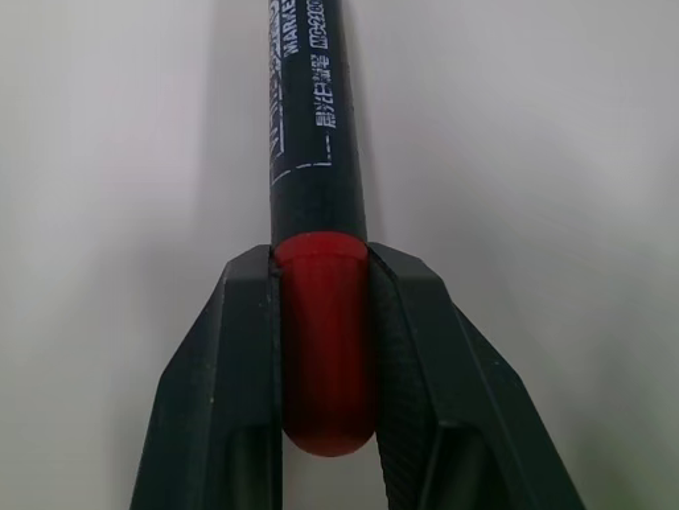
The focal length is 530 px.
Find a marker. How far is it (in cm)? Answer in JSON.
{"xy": [320, 253], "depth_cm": 8.5}
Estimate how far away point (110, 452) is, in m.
0.09
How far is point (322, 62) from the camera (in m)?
0.11
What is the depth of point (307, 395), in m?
0.07
